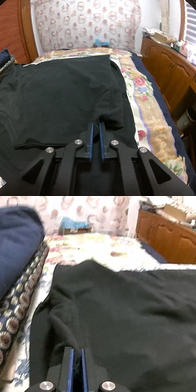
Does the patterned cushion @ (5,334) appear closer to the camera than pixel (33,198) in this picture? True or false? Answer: true
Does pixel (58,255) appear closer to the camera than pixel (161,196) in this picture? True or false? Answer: true
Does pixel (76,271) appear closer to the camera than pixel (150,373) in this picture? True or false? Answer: false
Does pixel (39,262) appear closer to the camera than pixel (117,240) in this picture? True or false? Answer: true
